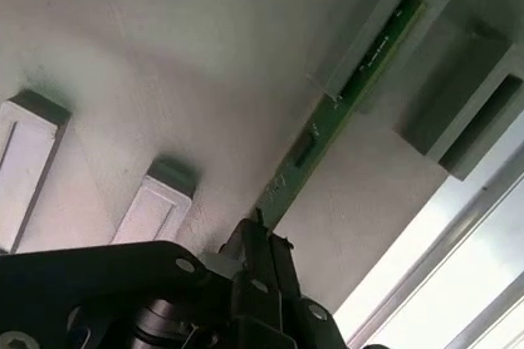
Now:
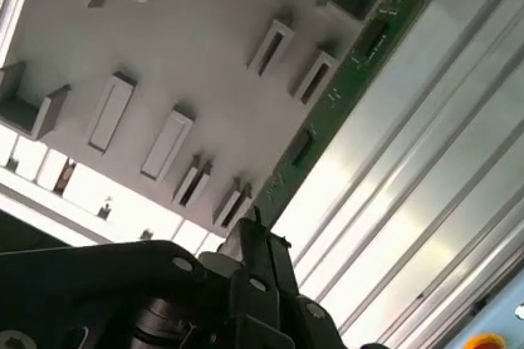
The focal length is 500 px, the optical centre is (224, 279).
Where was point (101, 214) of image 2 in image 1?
hidden
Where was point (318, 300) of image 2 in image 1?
out of view
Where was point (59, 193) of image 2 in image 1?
out of view
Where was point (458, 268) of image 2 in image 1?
out of view
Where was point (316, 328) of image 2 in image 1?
on the gripper
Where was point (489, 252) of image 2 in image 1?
out of view
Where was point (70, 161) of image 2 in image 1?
out of view
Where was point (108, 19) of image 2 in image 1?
out of view
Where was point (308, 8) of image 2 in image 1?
out of view
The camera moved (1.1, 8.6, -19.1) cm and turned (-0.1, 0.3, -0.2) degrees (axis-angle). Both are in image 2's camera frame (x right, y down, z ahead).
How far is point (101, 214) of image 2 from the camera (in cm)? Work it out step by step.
Same point in image 1: hidden, so can't triangulate
Estimated depth ≈ 41.3 cm
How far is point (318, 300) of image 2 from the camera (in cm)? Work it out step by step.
Same point in image 1: out of view, so can't triangulate
Estimated depth ≈ 45.2 cm
